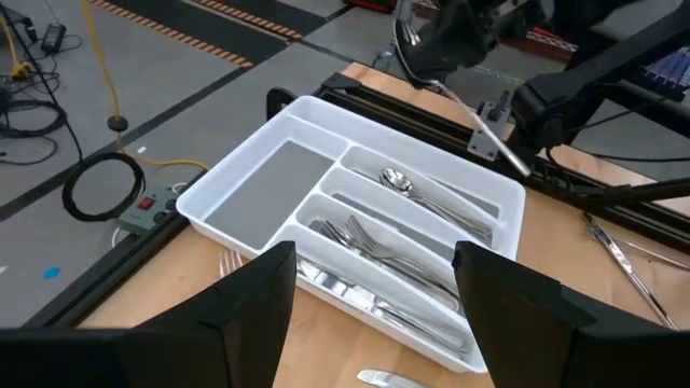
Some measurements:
claw tip to the spoon at (x=394, y=179) distance: 43 cm
